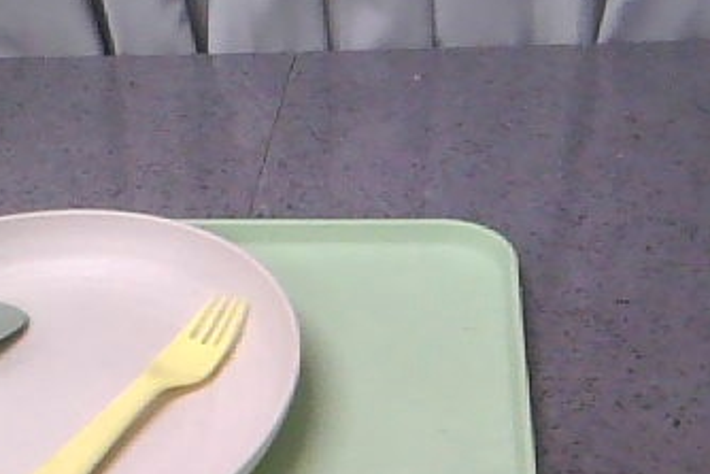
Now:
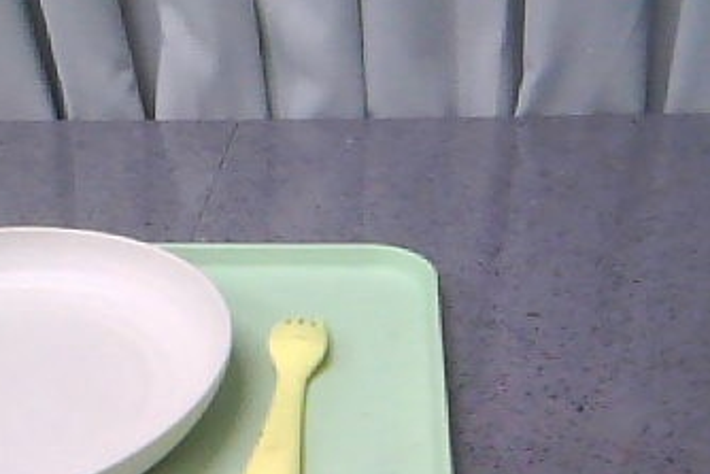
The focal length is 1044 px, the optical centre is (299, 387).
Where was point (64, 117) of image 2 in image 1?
[112, 53]
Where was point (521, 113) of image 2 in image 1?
[605, 40]
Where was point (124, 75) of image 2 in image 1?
[174, 5]
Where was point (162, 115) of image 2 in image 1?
[215, 48]
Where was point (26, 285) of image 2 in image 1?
[81, 272]
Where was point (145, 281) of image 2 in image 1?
[205, 271]
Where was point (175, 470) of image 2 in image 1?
out of view
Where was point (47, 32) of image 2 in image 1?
out of view
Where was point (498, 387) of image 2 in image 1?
[585, 396]
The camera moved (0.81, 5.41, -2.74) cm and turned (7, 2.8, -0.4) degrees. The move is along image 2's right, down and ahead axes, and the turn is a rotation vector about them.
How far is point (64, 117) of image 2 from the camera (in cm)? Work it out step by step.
Match in image 1: (112, 53)
Lens distortion: small
Without the rotation = (112, 53) rotated by (-7, -2.8, 0.4) degrees = (67, 185)
Disparity in y = 185 - 117 = 68 px
Pixels from centre = 185 - 387 = -202 px
Depth = (focal length · move down - pixels from centre · move ahead) / disparity = (1044 · 5.41 - (-202) · (-2.74)) / 68 = (5648.04 - 553.48) / 68 = 5094.56 / 68 = 74.9 cm
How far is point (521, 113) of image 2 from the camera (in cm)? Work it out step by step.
Match in image 1: (605, 40)
Lens distortion: small
Without the rotation = (605, 40) rotated by (-7, -2.8, 0.4) degrees = (543, 182)
Disparity in y = 182 - 113 = 69 px
Pixels from centre = 182 - 387 = -205 px
Depth = (focal length · move down - pixels from centre · move ahead) / disparity = (1044 · 5.41 - (-205) · (-2.74)) / 69 = (5648.04 - 561.7) / 69 = 5086.34 / 69 = 73.7 cm
